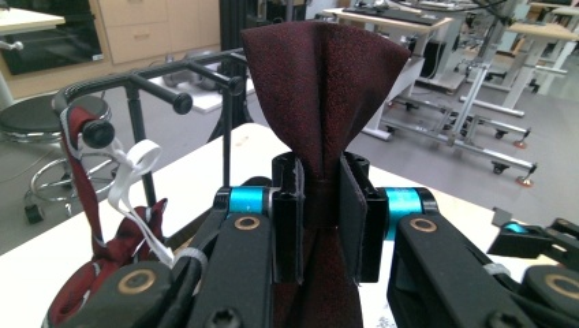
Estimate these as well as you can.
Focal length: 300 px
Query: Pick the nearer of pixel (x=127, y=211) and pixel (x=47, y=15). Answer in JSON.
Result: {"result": "pixel (x=127, y=211)"}
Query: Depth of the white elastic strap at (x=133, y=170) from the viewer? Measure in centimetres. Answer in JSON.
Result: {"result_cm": 16.8}
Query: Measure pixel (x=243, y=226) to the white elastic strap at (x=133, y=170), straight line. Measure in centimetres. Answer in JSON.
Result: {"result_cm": 12.8}
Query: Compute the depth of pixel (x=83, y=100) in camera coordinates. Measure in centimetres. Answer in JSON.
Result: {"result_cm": 107.5}
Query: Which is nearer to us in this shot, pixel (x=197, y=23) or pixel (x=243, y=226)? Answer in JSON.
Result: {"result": "pixel (x=243, y=226)"}
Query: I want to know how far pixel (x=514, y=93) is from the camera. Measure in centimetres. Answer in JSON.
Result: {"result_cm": 254.2}
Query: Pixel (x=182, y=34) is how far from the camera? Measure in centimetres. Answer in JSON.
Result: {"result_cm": 281.5}
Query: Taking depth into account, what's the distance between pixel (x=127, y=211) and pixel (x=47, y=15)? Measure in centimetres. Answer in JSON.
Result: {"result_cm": 149.1}
